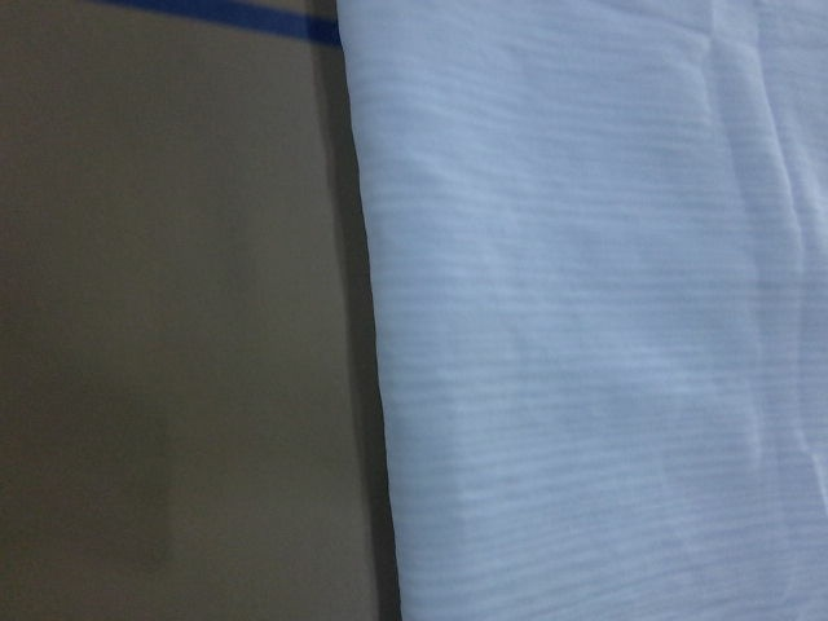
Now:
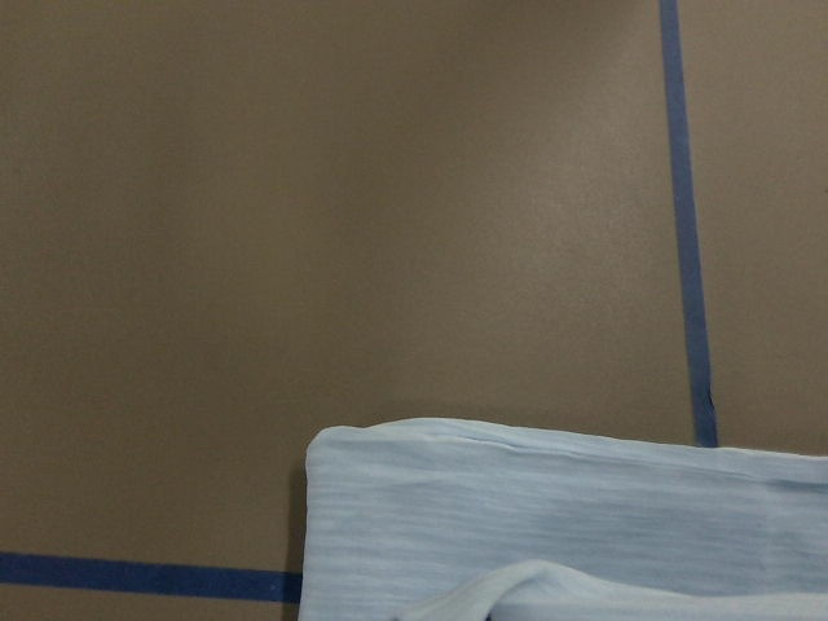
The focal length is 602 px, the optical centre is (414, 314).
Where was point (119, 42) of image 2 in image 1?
out of view
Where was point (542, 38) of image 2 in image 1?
out of view
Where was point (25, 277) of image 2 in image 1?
out of view
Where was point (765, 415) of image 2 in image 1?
out of view
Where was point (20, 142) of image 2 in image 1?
out of view
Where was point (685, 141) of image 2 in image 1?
out of view
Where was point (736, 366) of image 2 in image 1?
out of view
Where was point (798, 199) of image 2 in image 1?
out of view
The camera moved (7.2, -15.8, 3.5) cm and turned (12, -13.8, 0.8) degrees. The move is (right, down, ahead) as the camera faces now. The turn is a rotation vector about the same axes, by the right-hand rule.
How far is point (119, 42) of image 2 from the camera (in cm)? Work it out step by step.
Match in image 1: out of view, so can't triangulate
Depth by eye ≈ 24.6 cm
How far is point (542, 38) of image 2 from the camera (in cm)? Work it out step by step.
Match in image 1: out of view, so can't triangulate
Depth by eye ≈ 27.0 cm
